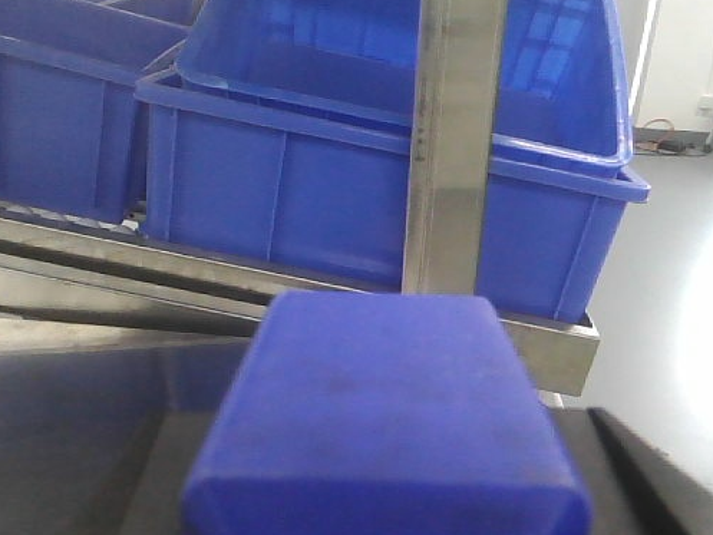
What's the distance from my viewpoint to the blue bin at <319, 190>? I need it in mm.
Roughly 669 mm.

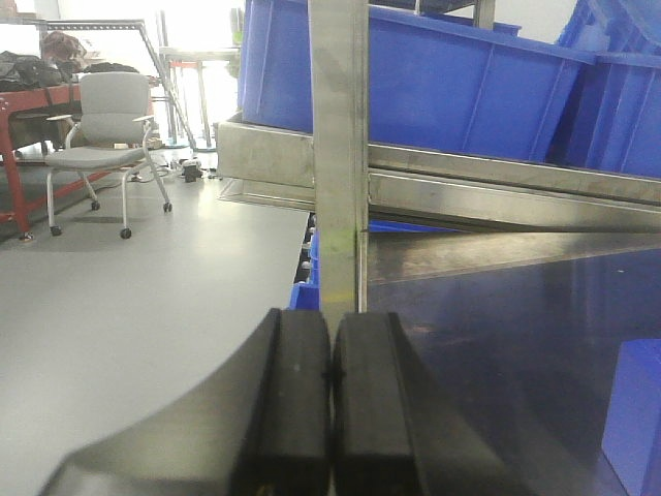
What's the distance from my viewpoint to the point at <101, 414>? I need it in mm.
Roughly 1400 mm.

